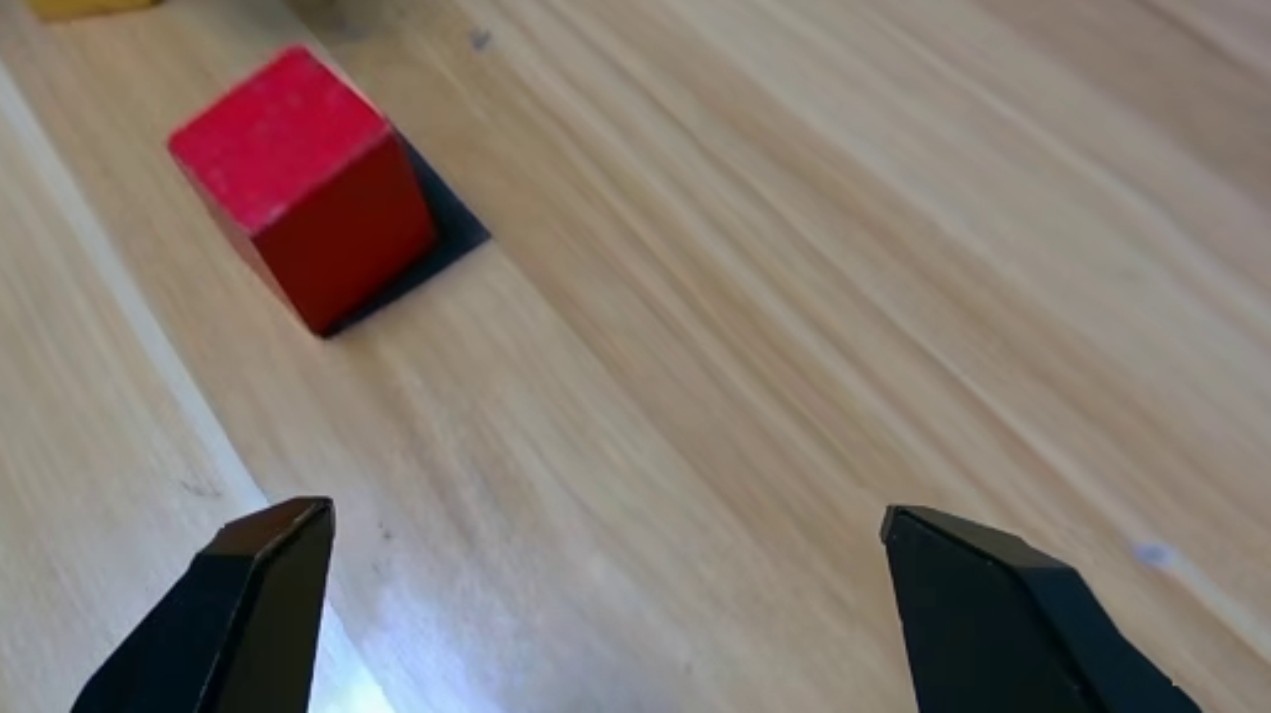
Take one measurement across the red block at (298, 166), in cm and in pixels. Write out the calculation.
Real size ~ 5.6 cm
Edge pixels: (238, 85), (387, 285)
Apparent size = sqrt((387 - 238)**2 + (285 - 85)**2) = 249 px
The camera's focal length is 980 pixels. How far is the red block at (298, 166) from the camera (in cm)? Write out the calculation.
Depth = focal length * real size / apparent size = 980 * 5.6 / 249 = 22.0 cm
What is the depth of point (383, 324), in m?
0.242
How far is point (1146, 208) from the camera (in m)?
0.223
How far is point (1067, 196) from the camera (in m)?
0.227
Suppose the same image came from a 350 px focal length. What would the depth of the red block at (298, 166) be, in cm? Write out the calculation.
Depth = focal length * real size / apparent size = 350 * 5.6 / 249 = 7.9 cm
